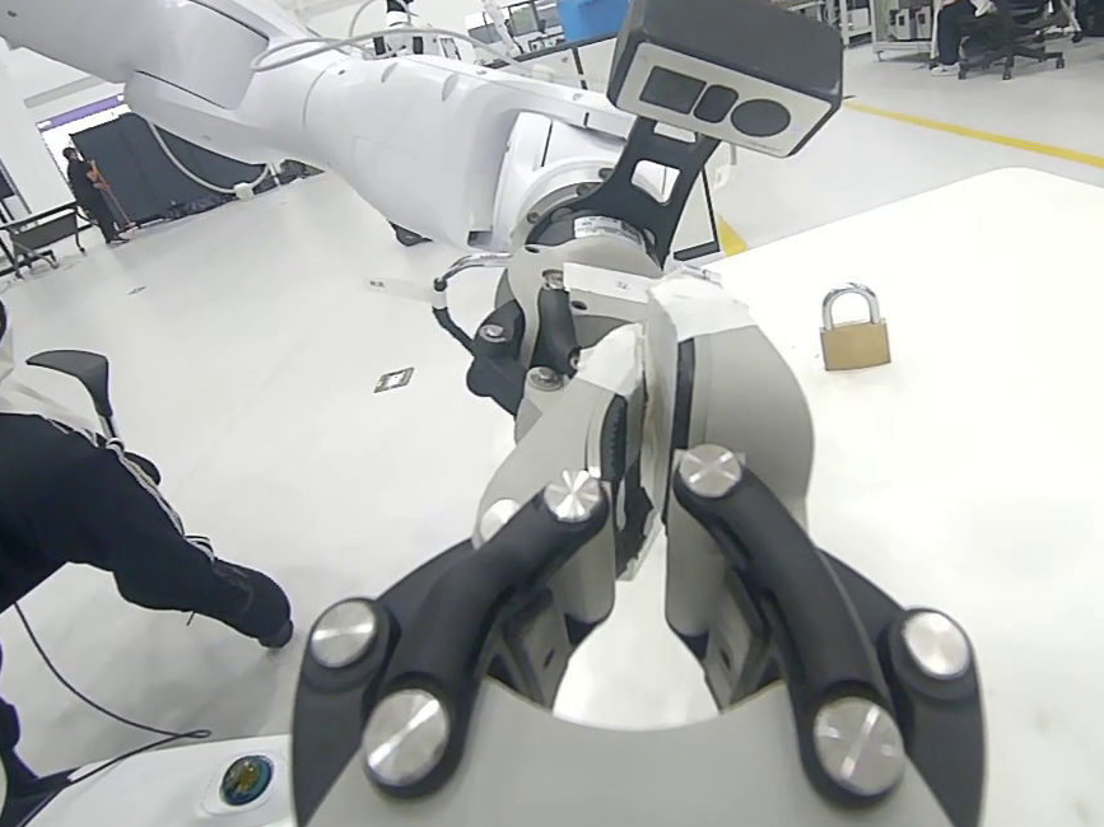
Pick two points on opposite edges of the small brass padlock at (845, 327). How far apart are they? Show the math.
Physical size ≈ 4.1 cm
Edges: (822, 330), (885, 323)
Size in pixels = √((885 − 822)² + (330 − 323)²) = 63 px
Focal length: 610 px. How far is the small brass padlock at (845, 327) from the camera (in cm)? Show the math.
Depth = focal length × physical size / size in pixels = 610 × 4.1 / 63 = 39.7 cm
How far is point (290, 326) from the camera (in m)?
2.70
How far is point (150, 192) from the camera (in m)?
5.13
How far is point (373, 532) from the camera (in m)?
1.40
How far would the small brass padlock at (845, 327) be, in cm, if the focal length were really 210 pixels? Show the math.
Depth = focal length × physical size / size in pixels = 210 × 4.1 / 63 = 13.7 cm
